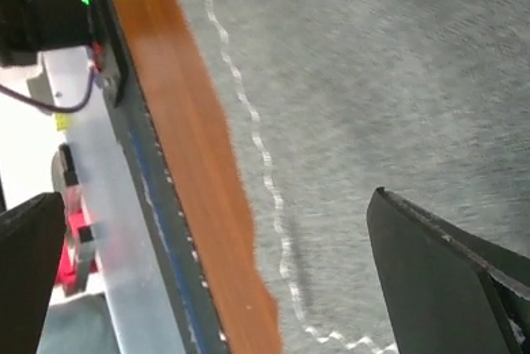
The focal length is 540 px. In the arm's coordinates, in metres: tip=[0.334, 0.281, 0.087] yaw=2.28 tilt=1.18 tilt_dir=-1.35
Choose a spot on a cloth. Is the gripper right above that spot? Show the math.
Cloth: pixel (416, 21)
Going straight down, the gripper lands at: (414, 152)
Gap right in the image ≈ -0.006 m
Gap up in the image ≈ 0.043 m
Image right, in the arm's axes = (cos(yaw), sin(yaw)) = (cos(2.28), sin(2.28)) = (-0.651, 0.759)
Image up, in the arm's axes = (-sin(yaw), cos(yaw)) = (-0.759, -0.651)
Move = gap right × image right + gap up × image up = -0.006 × (-0.651, 0.759) + 0.043 × (-0.759, -0.651) = (-0.029, -0.033) m
New position = tip + move = (0.334, 0.281) + (-0.029, -0.033) = (0.305, 0.248) m
Length of the move = √((-0.029)² + (-0.033)²) = 0.044 m
Lined up (within 0.02 m)? 0.044 ≥ 0.02, so no
